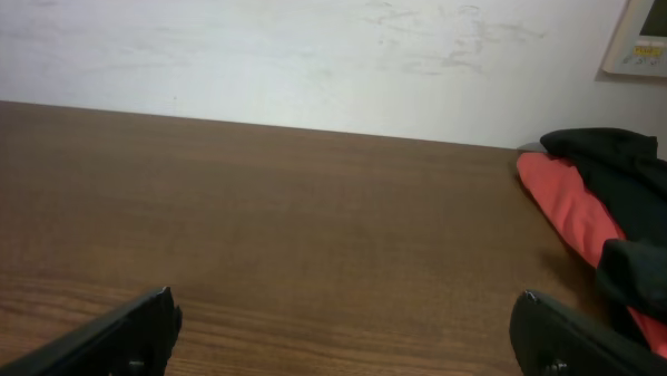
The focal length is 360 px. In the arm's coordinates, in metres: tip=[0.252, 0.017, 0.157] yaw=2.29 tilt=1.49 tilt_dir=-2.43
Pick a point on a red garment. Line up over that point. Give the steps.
Red garment: pixel (569, 203)
Where the gripper would land: below the image
Gap right in the image ~ 0.280 m
Gap up in the image ~ 0.297 m
Image right, in the arm's axes = (cos(yaw), sin(yaw)) = (cos(2.29), sin(2.29)) = (-0.659, 0.752)
Image up, in the arm's axes = (-sin(yaw), cos(yaw)) = (-0.752, -0.659)
Move = gap right * image right + gap up * image up = 0.280 * (-0.659, 0.752) + 0.297 * (-0.752, -0.659) = (-0.408, 0.015) m
Target = tip + move = (0.252, 0.017) + (-0.408, 0.015) = (-0.156, 0.032) m
Length of the move = sqrt((-0.408)**2 + 0.015**2) = 0.408 m
Lined up before moving (within 0.02 m)? 0.408 >= 0.02, so no
